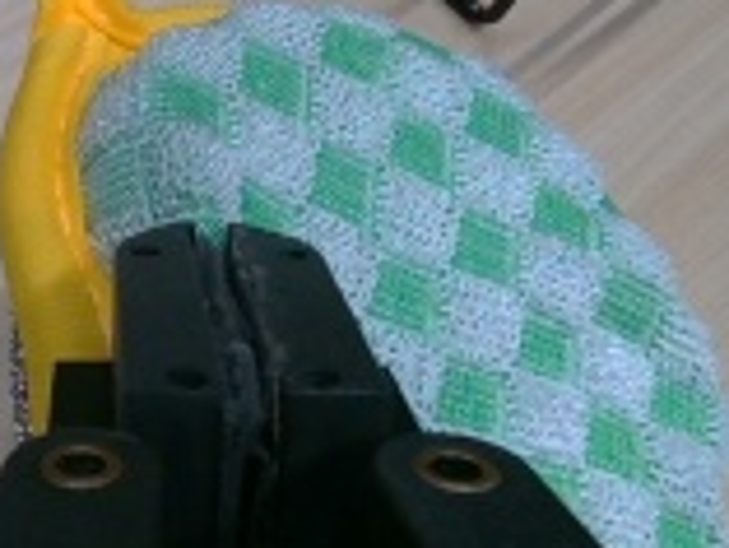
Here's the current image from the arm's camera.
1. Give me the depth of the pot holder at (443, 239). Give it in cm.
15.2
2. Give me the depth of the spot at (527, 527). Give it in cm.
7.1
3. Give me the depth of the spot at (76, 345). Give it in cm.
11.1
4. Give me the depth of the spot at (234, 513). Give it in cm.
8.4
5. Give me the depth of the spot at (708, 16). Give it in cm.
29.1
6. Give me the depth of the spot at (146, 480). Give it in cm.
7.0
